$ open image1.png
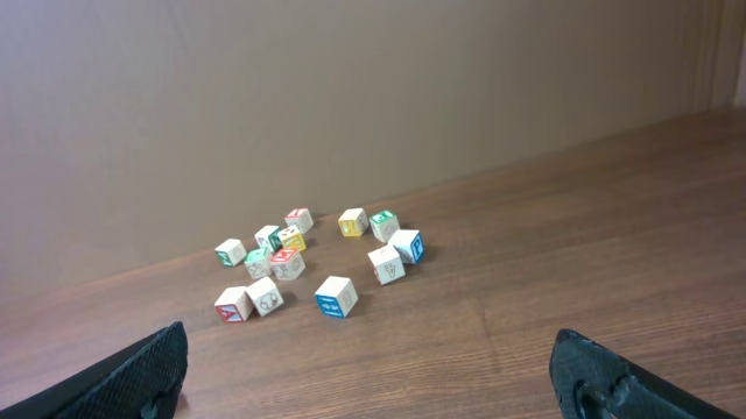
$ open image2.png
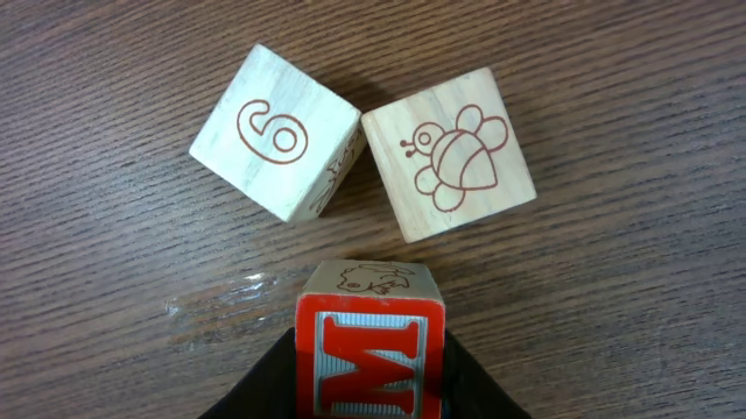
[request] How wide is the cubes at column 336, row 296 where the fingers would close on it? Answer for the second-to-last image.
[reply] 0.039 meters
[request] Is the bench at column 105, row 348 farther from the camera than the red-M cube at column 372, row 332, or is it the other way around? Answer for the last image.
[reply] the bench
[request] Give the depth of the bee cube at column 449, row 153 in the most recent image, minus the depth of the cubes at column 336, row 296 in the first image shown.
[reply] -0.304 meters
